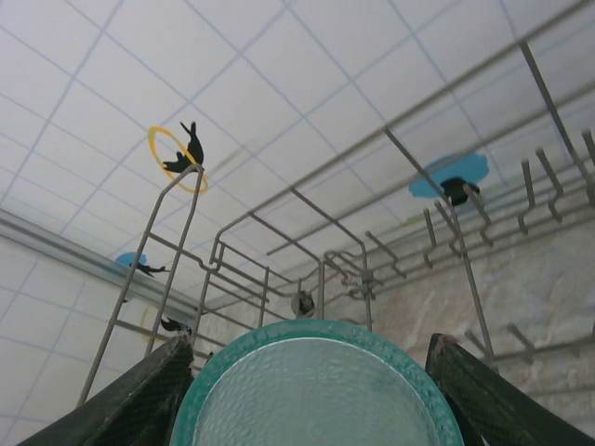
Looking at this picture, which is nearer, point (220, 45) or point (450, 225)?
point (220, 45)

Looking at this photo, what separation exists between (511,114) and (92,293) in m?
0.680

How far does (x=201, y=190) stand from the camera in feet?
1.565

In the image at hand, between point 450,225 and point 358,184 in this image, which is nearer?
point 450,225

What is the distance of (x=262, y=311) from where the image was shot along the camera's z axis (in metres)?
0.432

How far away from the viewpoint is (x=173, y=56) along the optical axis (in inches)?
13.08

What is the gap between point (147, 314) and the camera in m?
0.697

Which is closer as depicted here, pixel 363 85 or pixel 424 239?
pixel 363 85

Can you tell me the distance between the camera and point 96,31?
321mm

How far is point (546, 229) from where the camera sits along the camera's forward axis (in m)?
0.330

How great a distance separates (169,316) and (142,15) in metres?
0.573

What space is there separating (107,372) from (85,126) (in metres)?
0.424

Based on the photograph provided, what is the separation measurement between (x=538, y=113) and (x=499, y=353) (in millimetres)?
204

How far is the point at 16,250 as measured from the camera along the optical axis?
0.576 meters

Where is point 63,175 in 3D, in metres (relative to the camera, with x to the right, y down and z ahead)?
(-0.316, -0.065, 0.480)

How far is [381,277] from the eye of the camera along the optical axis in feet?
1.400

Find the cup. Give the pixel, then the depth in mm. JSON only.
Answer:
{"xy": [317, 395], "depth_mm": 81}

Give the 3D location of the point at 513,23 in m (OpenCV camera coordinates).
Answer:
(0.164, -0.155, 0.278)
